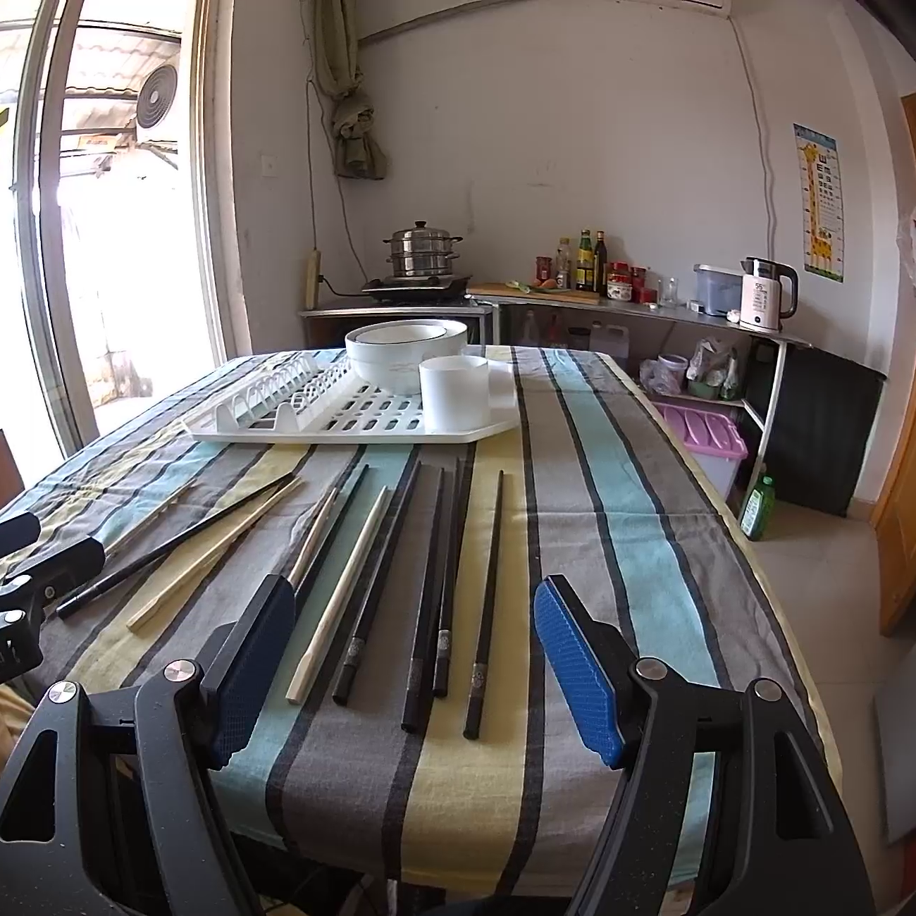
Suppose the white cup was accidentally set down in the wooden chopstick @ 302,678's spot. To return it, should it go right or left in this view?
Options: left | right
right
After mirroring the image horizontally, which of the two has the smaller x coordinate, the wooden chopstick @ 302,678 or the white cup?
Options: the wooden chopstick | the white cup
the white cup
